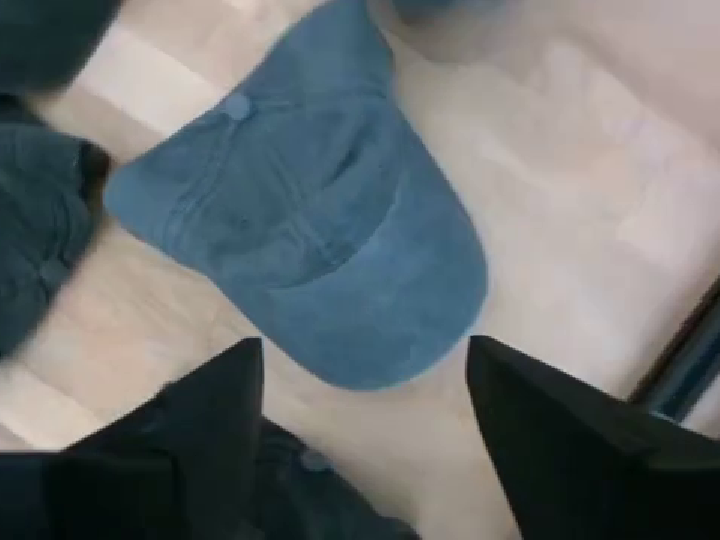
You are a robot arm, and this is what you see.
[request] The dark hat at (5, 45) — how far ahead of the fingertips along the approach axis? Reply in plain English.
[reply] I'd say 0.238 m.
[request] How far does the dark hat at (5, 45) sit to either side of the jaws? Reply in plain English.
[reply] Just about 0.208 m to the left.
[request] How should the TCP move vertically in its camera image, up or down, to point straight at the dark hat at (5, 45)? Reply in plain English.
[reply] Go up to aim at the dark hat at (5, 45).
